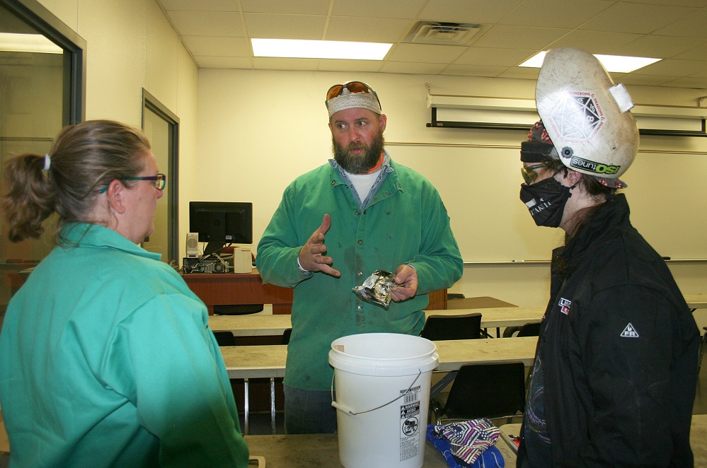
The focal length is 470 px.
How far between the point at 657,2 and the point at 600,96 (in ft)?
13.8

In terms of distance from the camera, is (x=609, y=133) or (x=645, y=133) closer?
(x=609, y=133)

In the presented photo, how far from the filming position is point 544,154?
1.12 meters

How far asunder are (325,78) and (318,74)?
0.11m

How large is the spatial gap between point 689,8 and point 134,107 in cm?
496

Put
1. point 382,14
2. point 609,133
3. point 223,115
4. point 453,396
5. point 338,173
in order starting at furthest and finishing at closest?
point 223,115 → point 382,14 → point 453,396 → point 338,173 → point 609,133

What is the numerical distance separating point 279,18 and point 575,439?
454 cm

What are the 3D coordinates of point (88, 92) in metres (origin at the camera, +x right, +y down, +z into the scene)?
(-1.65, -0.88, 2.92)

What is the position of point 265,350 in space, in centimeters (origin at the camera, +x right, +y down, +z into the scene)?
(-48, 64, 258)

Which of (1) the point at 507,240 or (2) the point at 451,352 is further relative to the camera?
(1) the point at 507,240

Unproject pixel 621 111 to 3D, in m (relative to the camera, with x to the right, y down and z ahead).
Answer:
(0.58, -0.27, 1.02)

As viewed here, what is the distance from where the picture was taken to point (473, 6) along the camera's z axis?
431 centimetres

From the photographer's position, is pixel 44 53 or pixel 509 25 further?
pixel 509 25

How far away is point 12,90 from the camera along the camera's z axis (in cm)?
225

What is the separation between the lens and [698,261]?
693 cm

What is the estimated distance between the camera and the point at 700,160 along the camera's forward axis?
693 centimetres

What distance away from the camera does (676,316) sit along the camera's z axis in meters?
0.89

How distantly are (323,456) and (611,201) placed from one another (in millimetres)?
1007

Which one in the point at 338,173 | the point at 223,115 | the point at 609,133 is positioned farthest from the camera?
the point at 223,115

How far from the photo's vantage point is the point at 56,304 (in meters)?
0.86

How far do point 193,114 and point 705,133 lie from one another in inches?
281

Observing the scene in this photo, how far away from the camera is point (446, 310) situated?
13.2ft

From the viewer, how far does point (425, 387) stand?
1.27m
